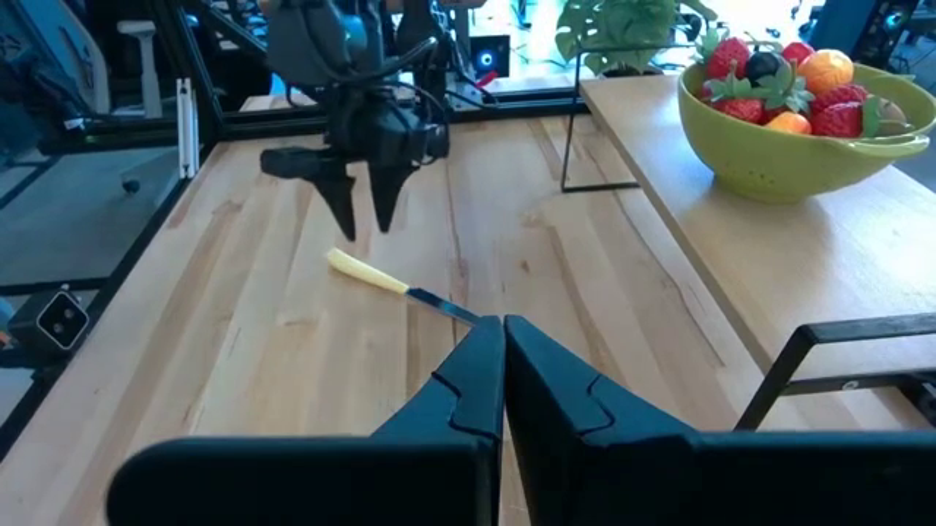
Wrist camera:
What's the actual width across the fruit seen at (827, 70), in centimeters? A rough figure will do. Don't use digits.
Three centimetres.
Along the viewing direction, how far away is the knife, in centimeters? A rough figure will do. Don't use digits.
Fifty-one centimetres.
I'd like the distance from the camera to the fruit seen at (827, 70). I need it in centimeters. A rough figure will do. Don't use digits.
Twenty-nine centimetres.
